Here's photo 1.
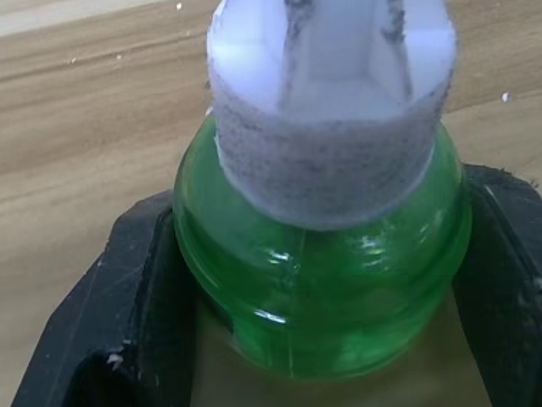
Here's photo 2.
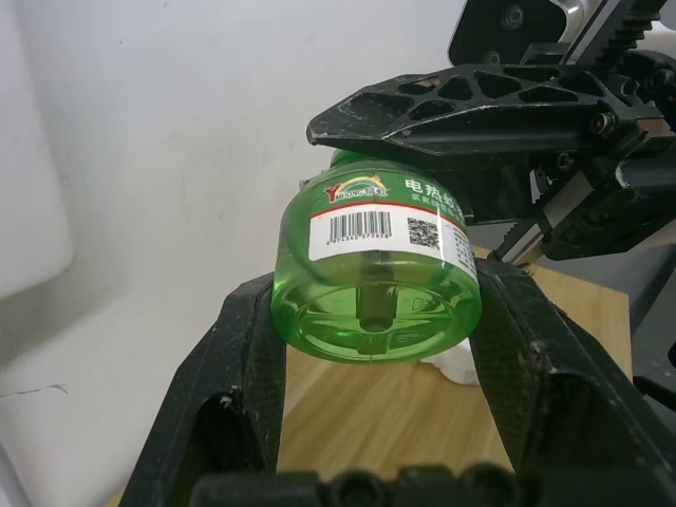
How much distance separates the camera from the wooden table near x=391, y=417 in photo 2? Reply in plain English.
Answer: The wooden table near x=391, y=417 in photo 2 is at a depth of 33.6 centimeters.
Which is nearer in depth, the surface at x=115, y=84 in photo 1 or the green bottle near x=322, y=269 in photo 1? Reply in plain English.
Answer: In the comparison between the surface at x=115, y=84 in photo 1 and the green bottle near x=322, y=269 in photo 1, the closer to the camera is the green bottle near x=322, y=269 in photo 1.
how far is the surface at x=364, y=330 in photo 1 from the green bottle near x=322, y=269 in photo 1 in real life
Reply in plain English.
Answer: The distance of the green bottle near x=322, y=269 in photo 1 from the surface at x=364, y=330 in photo 1 is about 1.2 centimeters.
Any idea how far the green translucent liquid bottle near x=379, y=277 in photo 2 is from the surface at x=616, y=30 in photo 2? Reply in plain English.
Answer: The green translucent liquid bottle near x=379, y=277 in photo 2 and the surface at x=616, y=30 in photo 2 sit about 9.2 centimeters from each other.
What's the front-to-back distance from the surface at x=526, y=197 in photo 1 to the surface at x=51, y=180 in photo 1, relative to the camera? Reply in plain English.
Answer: Relative to the camera, the surface at x=51, y=180 in photo 1 is deeper than the surface at x=526, y=197 in photo 1 by 3.6 centimeters.
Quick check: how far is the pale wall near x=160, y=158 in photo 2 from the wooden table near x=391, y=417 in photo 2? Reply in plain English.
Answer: From the pale wall near x=160, y=158 in photo 2 to the wooden table near x=391, y=417 in photo 2 it is 25.8 centimeters.
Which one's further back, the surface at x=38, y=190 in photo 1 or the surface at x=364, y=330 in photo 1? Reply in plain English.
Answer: Of the surface at x=38, y=190 in photo 1 and the surface at x=364, y=330 in photo 1, the more distant from the viewpoint is the surface at x=38, y=190 in photo 1.
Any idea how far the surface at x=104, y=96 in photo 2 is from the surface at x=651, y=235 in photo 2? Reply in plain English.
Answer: The distance from the surface at x=104, y=96 in photo 2 to the surface at x=651, y=235 in photo 2 is 20.5 centimeters.
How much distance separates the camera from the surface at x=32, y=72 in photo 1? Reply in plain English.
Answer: The range from the camera to the surface at x=32, y=72 in photo 1 is 13.2 centimeters.
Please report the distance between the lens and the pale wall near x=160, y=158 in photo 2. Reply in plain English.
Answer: The pale wall near x=160, y=158 in photo 2 has a depth from the camera of 21.6 centimeters.
